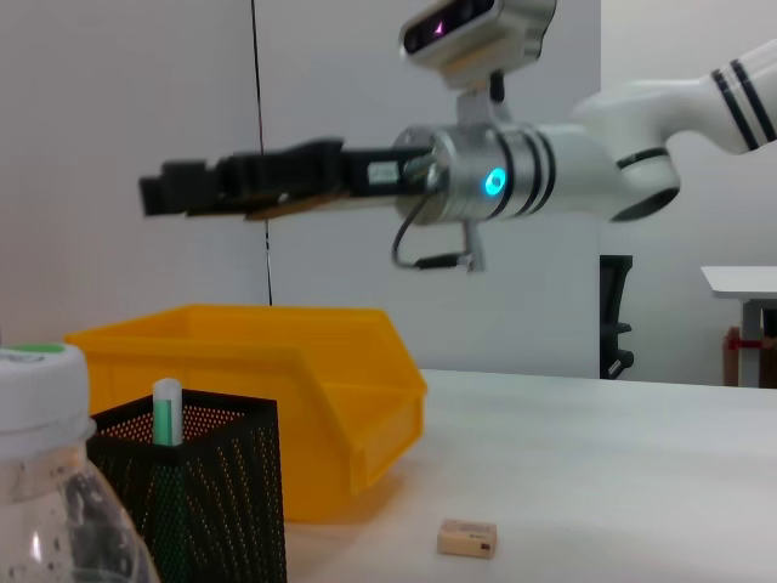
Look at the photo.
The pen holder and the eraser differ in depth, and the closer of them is the pen holder.
